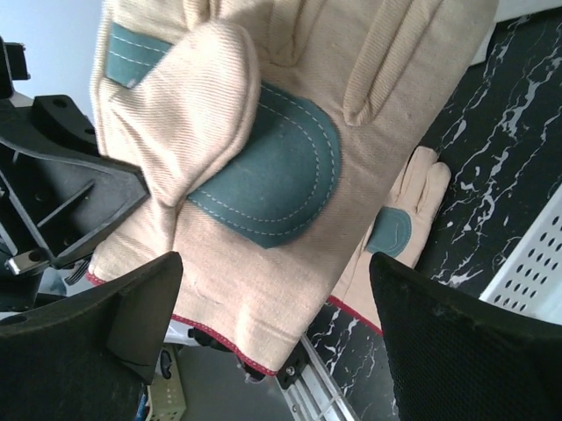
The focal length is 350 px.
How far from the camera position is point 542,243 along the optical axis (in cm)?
26.6

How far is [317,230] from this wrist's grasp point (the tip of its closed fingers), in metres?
0.02

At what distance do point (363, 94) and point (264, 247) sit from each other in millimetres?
74

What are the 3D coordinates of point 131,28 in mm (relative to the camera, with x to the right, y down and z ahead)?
(-55, -68, 125)

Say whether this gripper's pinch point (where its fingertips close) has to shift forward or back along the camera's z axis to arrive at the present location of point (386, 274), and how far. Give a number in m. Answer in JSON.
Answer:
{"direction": "back", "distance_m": 0.022}

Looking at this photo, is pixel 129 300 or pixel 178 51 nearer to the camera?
pixel 129 300

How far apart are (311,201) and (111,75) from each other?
92 mm

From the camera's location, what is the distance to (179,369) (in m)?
0.83

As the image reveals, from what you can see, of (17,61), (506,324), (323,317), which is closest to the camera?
(506,324)

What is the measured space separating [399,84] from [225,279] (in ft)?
0.37

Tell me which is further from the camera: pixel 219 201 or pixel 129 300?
pixel 219 201

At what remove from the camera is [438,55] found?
0.365 feet

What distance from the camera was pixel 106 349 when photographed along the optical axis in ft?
0.28

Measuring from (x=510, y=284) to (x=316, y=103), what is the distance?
0.25m

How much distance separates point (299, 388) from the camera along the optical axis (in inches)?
20.16

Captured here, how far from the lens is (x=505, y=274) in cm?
26.5

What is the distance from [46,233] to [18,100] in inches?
4.13

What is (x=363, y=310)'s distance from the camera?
1.466ft

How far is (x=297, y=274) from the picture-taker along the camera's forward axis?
0.15m

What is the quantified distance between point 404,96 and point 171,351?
87.8cm

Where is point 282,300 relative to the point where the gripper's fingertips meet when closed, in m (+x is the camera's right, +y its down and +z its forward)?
(0.003, 0.021, 0.012)

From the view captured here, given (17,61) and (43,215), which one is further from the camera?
(17,61)

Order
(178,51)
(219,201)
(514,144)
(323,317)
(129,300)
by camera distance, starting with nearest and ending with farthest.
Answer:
(129,300) < (178,51) < (219,201) < (514,144) < (323,317)

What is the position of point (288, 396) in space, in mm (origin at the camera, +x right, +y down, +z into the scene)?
(10, 278, 523)

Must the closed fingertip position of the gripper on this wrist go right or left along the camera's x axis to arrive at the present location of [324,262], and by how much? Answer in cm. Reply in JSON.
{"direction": "right", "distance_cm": 2.1}

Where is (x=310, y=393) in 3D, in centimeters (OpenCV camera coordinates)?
(4.1, 25.9, 49.4)

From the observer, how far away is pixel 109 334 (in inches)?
3.39
